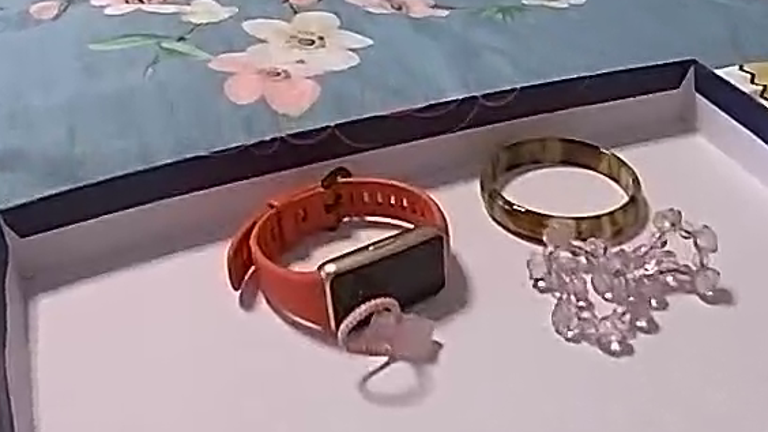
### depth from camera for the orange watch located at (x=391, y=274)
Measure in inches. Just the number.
10.1

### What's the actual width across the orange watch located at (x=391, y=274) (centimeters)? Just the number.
7.0

